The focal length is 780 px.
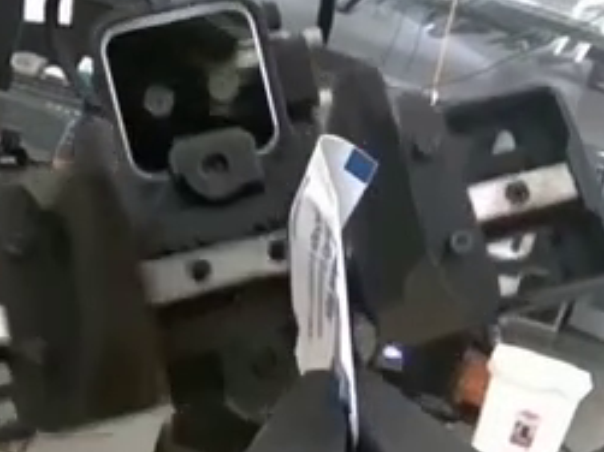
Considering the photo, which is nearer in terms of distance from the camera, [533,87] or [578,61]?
[533,87]

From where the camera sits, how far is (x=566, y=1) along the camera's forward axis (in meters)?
4.70

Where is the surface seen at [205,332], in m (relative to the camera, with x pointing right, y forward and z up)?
(-0.023, 0.186, -0.026)

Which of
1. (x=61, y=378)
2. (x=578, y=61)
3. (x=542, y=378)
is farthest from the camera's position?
(x=578, y=61)

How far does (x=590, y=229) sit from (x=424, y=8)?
467.8 cm

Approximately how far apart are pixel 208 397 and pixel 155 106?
76mm

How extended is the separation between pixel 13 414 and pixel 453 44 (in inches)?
186.98

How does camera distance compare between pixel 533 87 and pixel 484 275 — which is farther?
pixel 533 87

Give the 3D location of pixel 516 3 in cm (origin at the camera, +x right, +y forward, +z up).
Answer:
(124.8, 469.6, 129.6)

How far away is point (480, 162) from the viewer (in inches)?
8.23

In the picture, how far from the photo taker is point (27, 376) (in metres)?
0.17

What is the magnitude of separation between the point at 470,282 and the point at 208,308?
6.2 cm

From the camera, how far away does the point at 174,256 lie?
0.18m

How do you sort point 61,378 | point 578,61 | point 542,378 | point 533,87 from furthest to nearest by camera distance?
point 578,61, point 542,378, point 533,87, point 61,378

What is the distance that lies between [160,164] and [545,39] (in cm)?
485.0

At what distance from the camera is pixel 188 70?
205mm

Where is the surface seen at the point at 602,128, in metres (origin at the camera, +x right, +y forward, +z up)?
(1.751, 4.652, 0.562)

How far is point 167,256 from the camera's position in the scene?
0.18 meters

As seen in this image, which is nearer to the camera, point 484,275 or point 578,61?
point 484,275

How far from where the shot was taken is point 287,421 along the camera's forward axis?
86 mm

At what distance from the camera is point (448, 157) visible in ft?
0.63

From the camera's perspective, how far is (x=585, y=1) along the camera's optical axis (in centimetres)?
469.8
